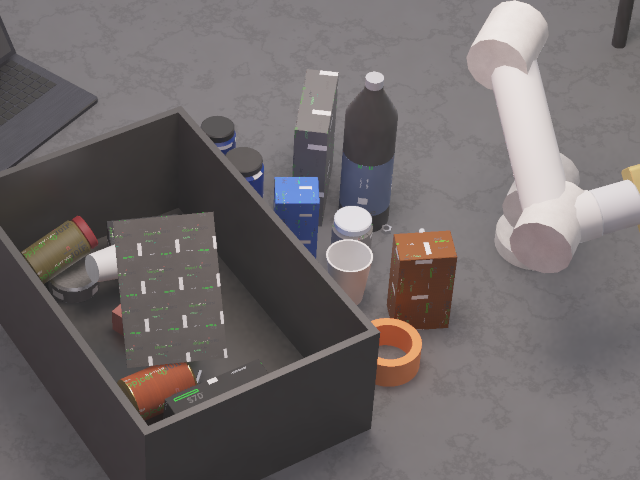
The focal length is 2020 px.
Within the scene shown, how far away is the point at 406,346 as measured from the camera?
3273mm

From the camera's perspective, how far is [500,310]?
11.036 ft

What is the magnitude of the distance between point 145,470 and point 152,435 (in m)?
0.071

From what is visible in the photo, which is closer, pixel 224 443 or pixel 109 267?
pixel 224 443

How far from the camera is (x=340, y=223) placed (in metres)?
3.356

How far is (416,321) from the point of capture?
330.7cm

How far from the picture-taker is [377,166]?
11.083 ft

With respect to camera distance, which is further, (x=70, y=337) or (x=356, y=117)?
(x=356, y=117)

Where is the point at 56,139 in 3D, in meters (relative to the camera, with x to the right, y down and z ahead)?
(-0.473, -0.180, 3.622)

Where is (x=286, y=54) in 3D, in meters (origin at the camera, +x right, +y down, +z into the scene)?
(-0.064, -0.352, 3.827)

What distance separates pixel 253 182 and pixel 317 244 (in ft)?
0.529

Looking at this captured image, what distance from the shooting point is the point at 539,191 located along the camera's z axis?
3.130 metres

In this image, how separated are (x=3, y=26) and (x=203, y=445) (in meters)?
1.144

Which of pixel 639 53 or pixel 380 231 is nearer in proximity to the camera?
pixel 380 231

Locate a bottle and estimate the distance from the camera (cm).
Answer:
(369, 151), 335.2 cm

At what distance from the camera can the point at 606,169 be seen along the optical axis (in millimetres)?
3631

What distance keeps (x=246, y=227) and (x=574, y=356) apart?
1.887ft

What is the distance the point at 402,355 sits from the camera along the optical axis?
129.13 inches
